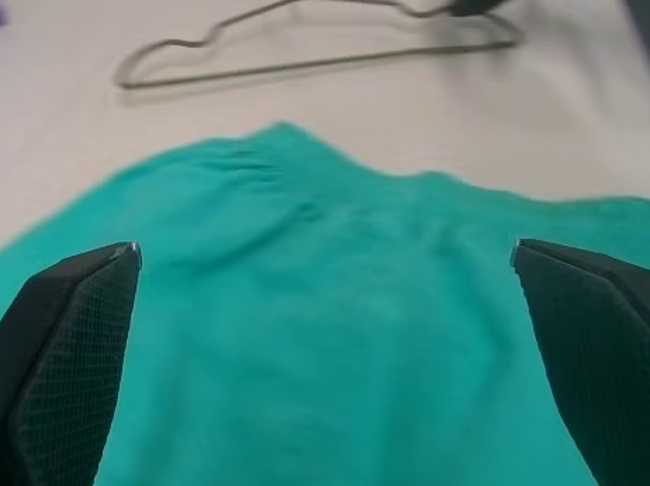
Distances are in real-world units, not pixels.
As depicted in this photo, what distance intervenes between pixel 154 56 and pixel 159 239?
21.3 centimetres

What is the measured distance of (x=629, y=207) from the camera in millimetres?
248

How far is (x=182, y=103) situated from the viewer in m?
0.34

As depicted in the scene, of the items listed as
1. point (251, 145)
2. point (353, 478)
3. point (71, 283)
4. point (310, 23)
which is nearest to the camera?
point (71, 283)

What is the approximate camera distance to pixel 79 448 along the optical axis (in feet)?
0.24

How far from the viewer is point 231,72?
0.37 m

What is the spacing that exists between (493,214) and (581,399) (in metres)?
0.17

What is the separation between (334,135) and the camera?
1.057 feet

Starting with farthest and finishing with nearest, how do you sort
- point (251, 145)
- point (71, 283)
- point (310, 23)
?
point (310, 23), point (251, 145), point (71, 283)

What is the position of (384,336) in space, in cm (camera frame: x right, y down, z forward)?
(2.2, 3.4, 20.8)

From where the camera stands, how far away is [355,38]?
397 mm

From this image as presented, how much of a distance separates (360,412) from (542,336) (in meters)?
0.10

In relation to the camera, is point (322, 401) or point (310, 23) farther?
point (310, 23)

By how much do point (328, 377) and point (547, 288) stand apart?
11.6cm

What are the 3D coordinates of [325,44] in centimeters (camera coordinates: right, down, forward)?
(0.0, -14.4, 39.4)

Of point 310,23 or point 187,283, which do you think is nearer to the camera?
point 187,283

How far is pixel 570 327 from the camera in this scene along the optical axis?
0.292ft

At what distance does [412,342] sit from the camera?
0.21 meters

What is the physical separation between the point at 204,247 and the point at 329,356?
7.1cm

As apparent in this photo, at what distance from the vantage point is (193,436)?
0.18 m

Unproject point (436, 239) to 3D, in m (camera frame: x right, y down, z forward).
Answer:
(0.046, -0.002, 0.237)

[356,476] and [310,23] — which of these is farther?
[310,23]

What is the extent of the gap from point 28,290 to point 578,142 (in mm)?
306
